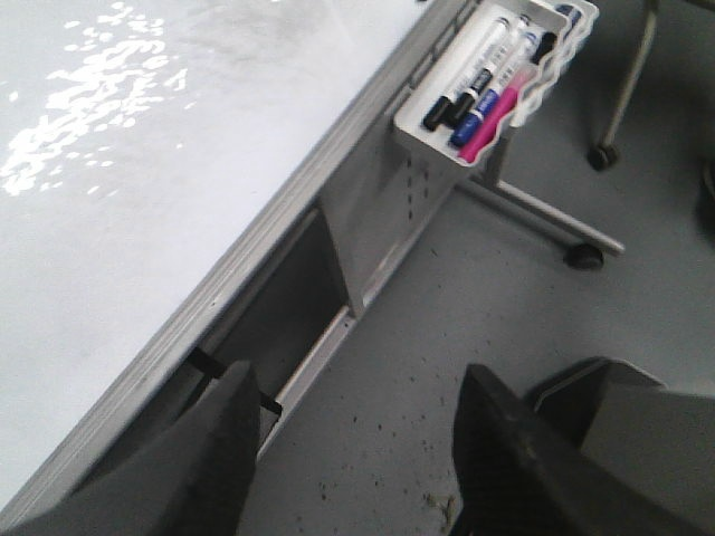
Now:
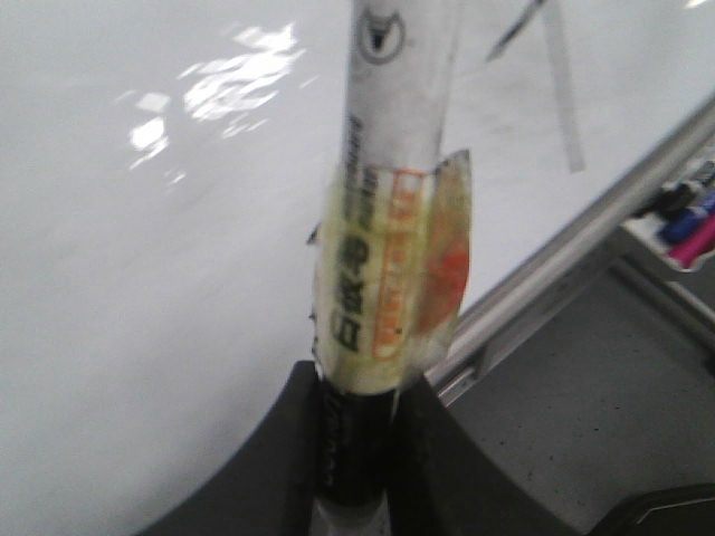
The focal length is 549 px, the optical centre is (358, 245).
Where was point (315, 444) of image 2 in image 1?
on the gripper
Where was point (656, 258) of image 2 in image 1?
[451, 161]
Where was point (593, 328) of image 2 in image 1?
[469, 251]
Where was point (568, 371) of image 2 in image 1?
[454, 293]
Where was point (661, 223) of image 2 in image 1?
[451, 132]
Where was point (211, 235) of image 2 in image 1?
out of view
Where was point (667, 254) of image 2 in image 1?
[458, 155]
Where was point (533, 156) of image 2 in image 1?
[277, 80]
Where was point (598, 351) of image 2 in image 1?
[476, 269]
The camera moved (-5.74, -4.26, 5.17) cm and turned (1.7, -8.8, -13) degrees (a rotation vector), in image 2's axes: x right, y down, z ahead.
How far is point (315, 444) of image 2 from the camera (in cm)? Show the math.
In image 1: it moves with the camera, so can't triangulate
Estimated depth: about 9.0 cm
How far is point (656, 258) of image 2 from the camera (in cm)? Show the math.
In image 1: (451, 161)
Lens distortion: small
Without the rotation = (451, 161) rotated by (-1.7, 8.8, 13) degrees = (555, 208)
Parallax in x = 555 - 656 = -101 px
Pixels from centre = 555 - 358 = 197 px
Depth = (focal length * move right - pixels from centre * move ahead) / parallax = (549 * (-5.74) - 197 * 5.17) / (-101) = (-3151.26 - 1018.49) / (-101) = -4169.75 / (-101) = 41.3 cm
